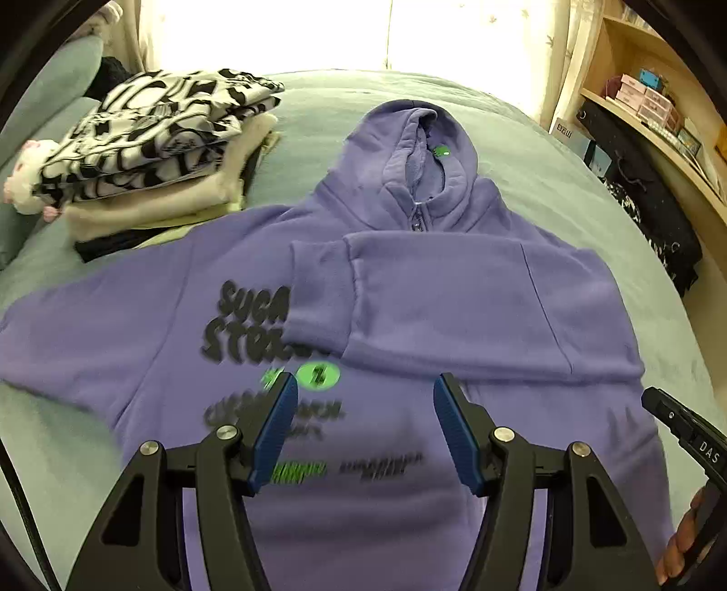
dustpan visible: 0.
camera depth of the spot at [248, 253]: 23.4 cm.
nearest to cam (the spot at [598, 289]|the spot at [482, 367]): The spot at [482, 367].
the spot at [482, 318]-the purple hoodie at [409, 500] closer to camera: The purple hoodie at [409, 500].
